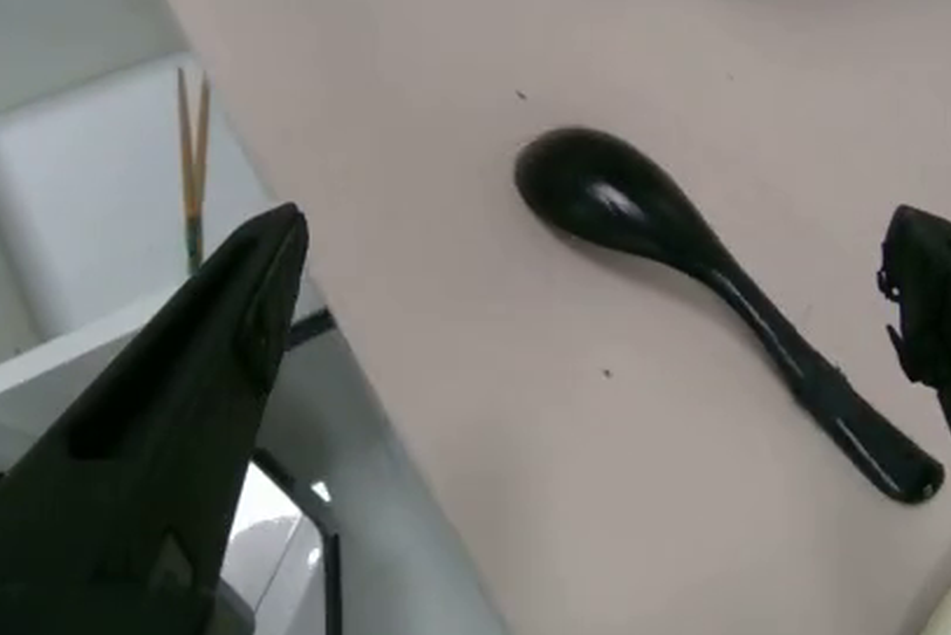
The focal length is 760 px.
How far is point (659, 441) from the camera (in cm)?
23.4
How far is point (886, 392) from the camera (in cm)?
25.2
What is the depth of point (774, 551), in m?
0.23
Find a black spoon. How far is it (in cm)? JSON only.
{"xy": [603, 193], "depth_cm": 23.9}
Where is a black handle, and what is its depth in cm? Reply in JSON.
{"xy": [888, 458], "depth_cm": 23.3}
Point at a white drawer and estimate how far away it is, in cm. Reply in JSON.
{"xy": [3, 64], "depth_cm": 64.3}
